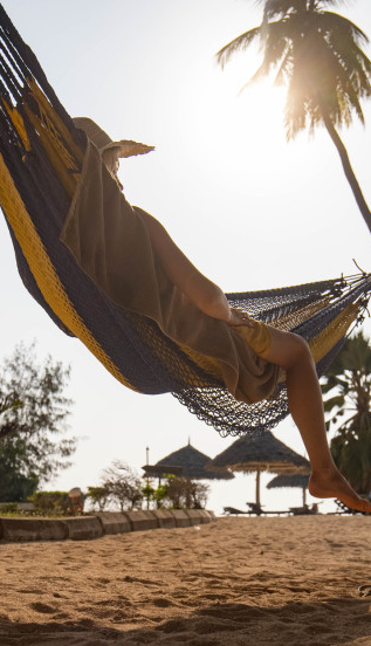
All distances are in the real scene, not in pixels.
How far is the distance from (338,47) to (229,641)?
9.51 meters

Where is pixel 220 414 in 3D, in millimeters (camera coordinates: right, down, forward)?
(140, 366, 2508)

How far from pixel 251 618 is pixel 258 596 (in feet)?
1.50

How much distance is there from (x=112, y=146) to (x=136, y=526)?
4.81 meters

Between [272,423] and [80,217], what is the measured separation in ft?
4.29

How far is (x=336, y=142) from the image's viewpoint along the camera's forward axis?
26.5 ft

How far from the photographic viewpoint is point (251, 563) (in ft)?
11.4

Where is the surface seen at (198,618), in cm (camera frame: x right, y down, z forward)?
(4, 82, 173)

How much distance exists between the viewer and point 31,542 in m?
4.39

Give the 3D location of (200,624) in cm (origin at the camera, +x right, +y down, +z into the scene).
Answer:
(4, 79, 164)

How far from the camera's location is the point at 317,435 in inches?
80.7

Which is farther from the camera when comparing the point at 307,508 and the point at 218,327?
the point at 307,508

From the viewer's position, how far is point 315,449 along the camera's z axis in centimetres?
205

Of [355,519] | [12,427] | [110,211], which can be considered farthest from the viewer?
[355,519]

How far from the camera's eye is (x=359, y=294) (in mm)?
3366

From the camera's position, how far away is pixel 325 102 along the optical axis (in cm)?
926

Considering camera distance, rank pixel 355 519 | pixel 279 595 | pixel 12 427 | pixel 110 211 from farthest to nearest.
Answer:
pixel 355 519 → pixel 12 427 → pixel 279 595 → pixel 110 211

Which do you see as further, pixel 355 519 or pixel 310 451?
pixel 355 519

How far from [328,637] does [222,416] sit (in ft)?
3.69

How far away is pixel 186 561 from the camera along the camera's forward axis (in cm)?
349

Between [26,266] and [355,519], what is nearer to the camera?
[26,266]

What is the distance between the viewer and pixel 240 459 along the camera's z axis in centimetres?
1340

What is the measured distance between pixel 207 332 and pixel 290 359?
308mm
